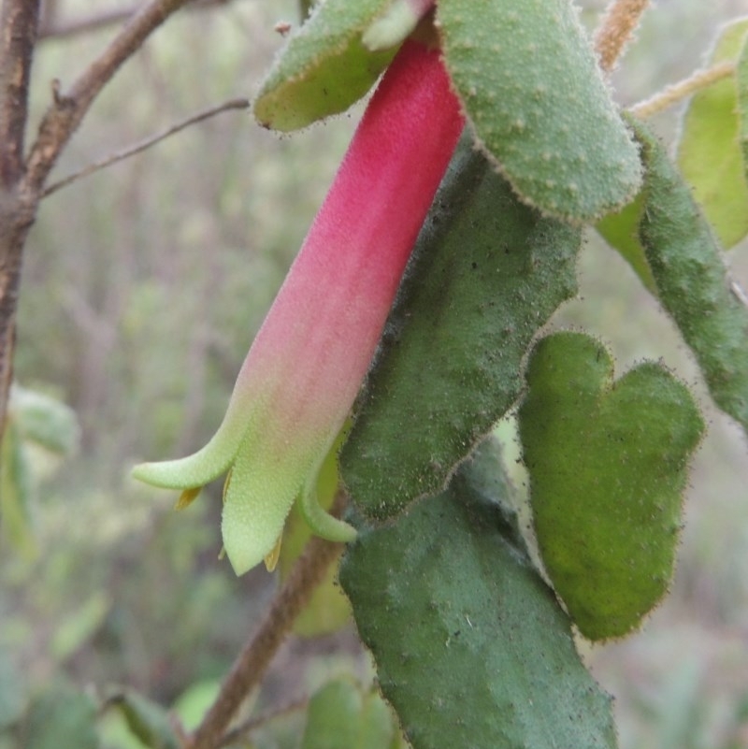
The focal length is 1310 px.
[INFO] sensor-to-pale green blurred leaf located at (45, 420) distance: 4.7 inches
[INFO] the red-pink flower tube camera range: 2.7 inches
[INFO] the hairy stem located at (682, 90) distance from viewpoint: 3.3 inches
